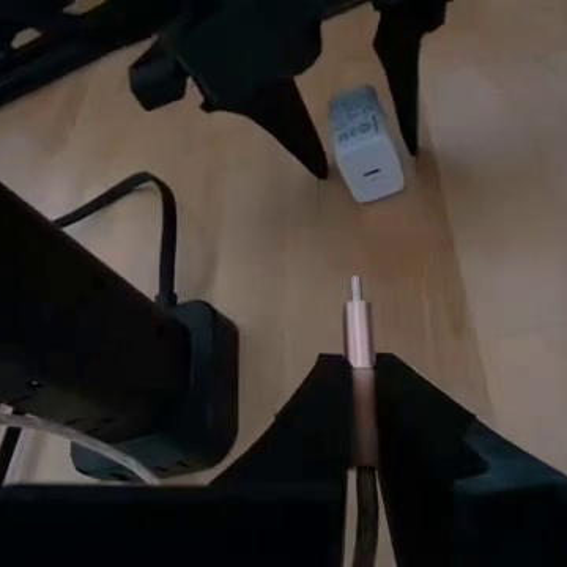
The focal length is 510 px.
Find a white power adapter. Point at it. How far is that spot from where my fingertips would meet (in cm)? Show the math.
Where the fingertips would meet: pixel (353, 378), depth: about 11.0 cm
White power adapter: pixel (363, 144), depth: about 24.3 cm
Forward = object depth - fingertip depth = 24.3 - 11.0 = 13.3 cm
Right of the fingertips: about 1.7 cm
Down from the fingertips: about -8.8 cm
Total distance = sqrt(forward^2 + right^2 + down^2) = sqrt(13.3^2 + 1.7^2 + (-8.8)^2) = 16.0 cm
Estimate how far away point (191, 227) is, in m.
0.323
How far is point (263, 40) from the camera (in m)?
0.169
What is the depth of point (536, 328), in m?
0.203
